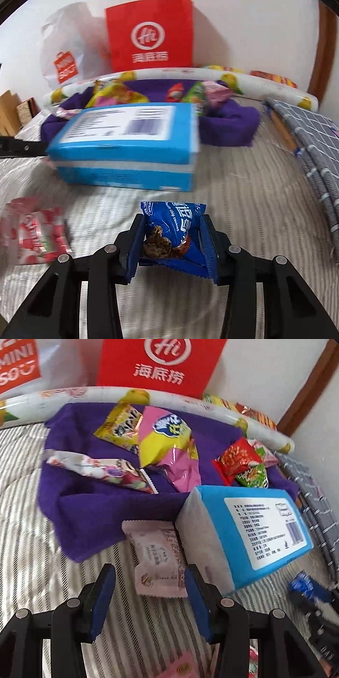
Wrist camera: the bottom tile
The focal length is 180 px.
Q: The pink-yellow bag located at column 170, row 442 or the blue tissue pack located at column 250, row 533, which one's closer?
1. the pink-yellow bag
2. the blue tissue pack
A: 2.
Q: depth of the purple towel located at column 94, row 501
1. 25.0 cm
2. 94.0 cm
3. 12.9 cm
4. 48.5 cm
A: 3.
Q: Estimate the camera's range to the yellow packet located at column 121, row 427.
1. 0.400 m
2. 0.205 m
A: 2.
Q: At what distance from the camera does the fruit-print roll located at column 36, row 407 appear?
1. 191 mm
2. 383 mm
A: 1.
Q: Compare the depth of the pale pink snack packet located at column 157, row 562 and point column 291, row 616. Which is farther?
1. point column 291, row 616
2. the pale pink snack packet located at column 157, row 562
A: 1.
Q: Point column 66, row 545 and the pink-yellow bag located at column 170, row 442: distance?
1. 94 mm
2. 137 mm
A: 2.
